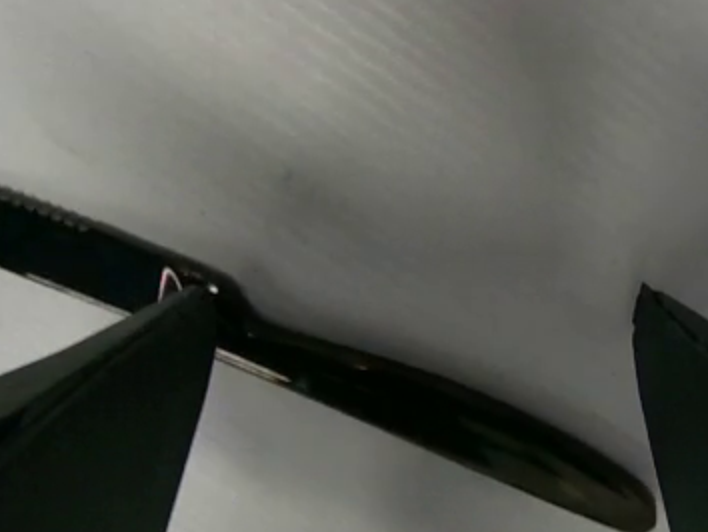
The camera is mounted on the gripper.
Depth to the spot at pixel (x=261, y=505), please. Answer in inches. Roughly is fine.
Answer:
8 in
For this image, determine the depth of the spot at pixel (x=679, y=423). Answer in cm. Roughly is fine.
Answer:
12 cm
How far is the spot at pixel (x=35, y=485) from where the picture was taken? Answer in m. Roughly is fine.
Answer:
0.09 m
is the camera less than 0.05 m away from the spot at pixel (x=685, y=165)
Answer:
No
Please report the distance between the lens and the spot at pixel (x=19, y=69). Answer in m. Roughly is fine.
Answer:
0.16 m
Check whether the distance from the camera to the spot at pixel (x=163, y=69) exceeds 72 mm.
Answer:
Yes
